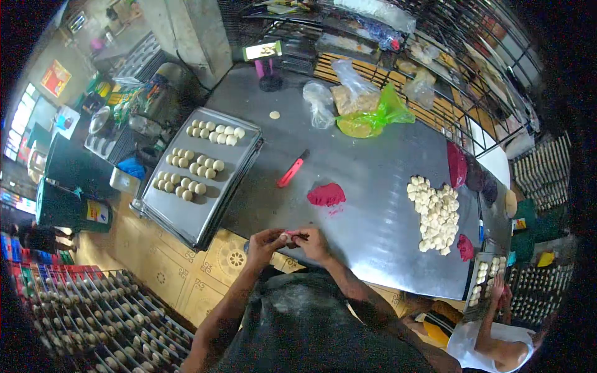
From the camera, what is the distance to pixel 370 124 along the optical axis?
0.678 meters

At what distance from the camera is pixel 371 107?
0.697m

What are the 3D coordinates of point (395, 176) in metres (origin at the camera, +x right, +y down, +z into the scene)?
(0.424, -0.054, 0.692)

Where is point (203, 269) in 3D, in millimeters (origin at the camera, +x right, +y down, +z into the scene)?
(-700, 643, 1333)

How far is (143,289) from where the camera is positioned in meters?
1.218

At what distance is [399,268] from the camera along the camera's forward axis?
2.007 feet

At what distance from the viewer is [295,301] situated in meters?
0.378

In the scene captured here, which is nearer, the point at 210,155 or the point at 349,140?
the point at 210,155

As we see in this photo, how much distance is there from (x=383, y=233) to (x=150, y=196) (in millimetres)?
895

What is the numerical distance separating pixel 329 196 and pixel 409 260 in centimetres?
42.7

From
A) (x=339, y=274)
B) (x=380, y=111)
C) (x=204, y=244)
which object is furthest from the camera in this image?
(x=380, y=111)

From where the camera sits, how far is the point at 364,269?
24.40 inches

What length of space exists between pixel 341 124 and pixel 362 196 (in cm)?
29.1

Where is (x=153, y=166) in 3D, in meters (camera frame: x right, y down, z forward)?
(-0.650, -0.109, 0.731)

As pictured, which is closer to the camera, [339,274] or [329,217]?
[339,274]

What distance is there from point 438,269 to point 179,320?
1861mm

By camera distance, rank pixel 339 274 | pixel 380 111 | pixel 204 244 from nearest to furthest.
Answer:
pixel 339 274 → pixel 204 244 → pixel 380 111

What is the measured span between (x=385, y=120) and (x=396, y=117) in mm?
51

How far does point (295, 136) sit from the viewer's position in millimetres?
739

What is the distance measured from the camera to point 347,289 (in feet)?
1.386

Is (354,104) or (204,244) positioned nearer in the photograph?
(204,244)

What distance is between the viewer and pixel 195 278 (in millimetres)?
1306

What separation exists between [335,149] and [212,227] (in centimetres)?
53.8
